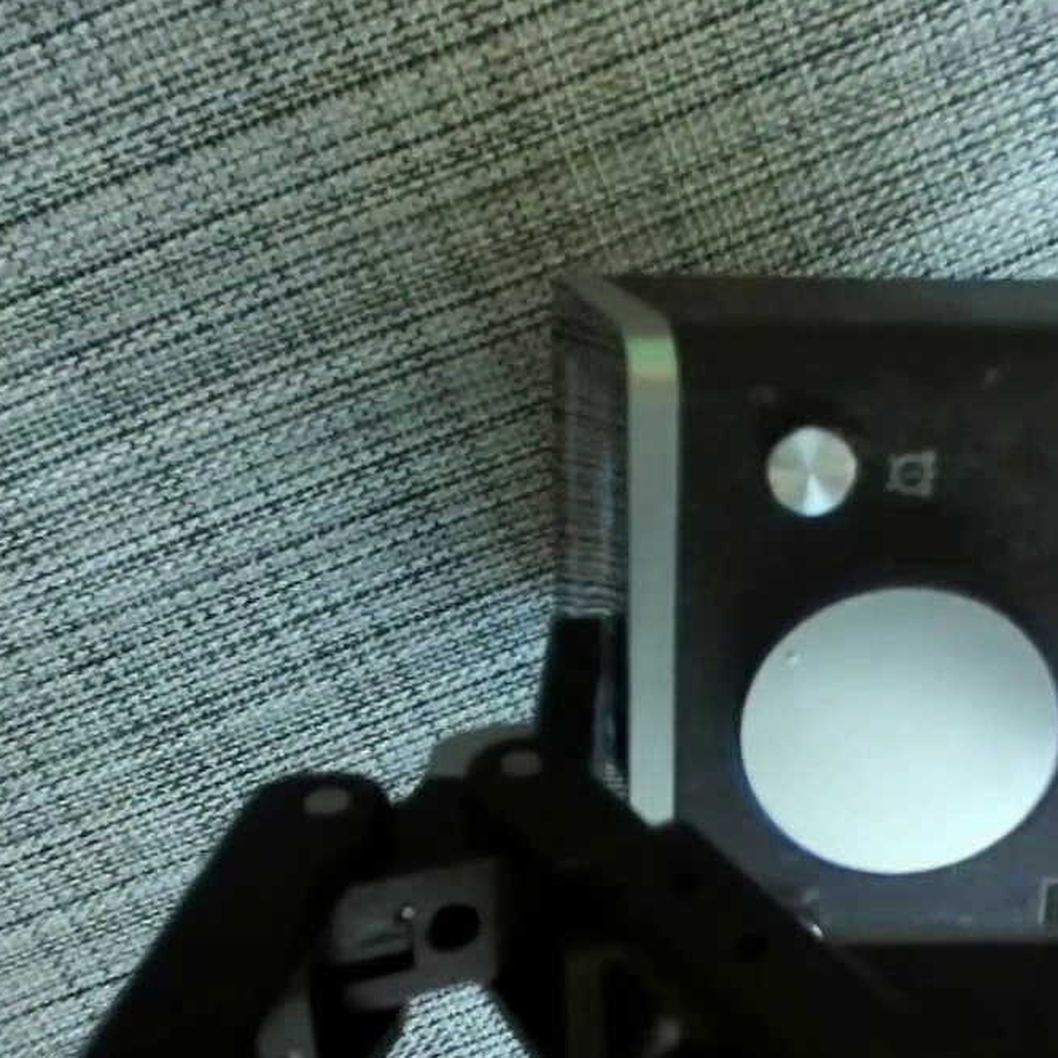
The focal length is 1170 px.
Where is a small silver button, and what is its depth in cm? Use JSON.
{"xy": [813, 466], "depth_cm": 13.7}
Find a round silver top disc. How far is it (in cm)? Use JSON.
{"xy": [906, 713], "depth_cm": 14.4}
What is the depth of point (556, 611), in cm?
21.4
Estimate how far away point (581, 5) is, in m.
0.185
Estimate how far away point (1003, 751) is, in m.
0.146
